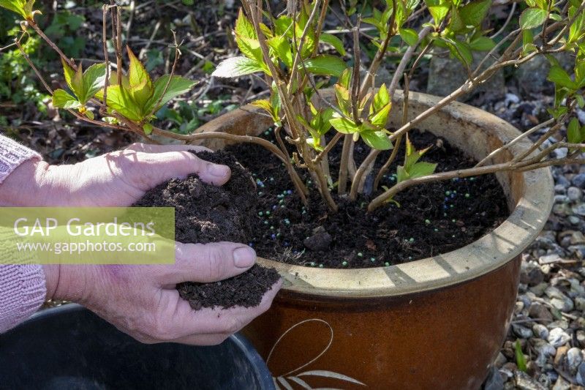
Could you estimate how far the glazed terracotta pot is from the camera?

103.9 centimeters.

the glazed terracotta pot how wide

38.5 centimeters.

